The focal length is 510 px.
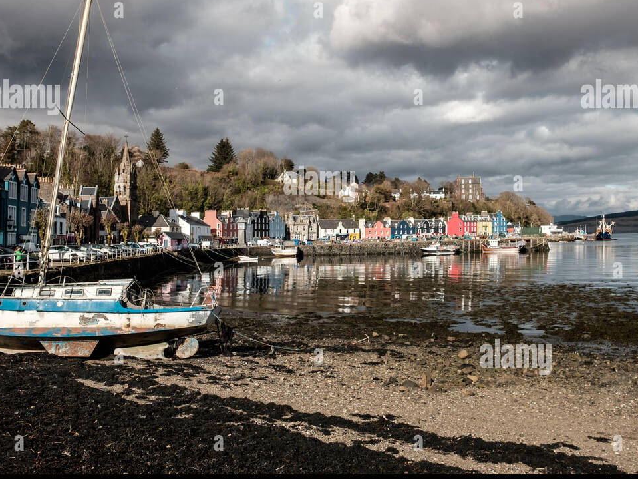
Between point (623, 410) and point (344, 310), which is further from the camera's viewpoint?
point (344, 310)

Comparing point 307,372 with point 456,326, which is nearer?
point 307,372

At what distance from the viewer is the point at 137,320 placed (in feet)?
64.4

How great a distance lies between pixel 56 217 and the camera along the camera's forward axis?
7370 cm

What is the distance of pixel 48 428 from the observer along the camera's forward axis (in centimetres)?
1237

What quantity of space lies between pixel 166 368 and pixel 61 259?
35.6 meters

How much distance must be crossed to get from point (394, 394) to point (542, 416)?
14.1ft

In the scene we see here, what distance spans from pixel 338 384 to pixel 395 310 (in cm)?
1932

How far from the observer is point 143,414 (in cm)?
1368

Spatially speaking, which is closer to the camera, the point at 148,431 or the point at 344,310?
the point at 148,431

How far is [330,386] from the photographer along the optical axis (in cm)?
1716

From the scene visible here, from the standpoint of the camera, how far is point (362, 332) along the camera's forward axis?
2802 centimetres

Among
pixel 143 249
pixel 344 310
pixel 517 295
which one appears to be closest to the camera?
pixel 344 310

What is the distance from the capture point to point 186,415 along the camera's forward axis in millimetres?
13796

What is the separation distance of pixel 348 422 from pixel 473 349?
11.4 metres

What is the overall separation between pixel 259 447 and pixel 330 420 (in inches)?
106

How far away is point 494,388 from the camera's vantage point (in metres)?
17.2

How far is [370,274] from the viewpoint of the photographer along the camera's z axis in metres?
71.1

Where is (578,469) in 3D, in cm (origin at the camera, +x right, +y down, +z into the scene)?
(546, 482, 1097)

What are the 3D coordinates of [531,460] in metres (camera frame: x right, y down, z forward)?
(4.63, 4.79, 11.31)

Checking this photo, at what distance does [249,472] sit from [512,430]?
6.99 m

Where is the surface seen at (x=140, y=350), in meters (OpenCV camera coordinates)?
(-7.00, 4.32, 20.23)
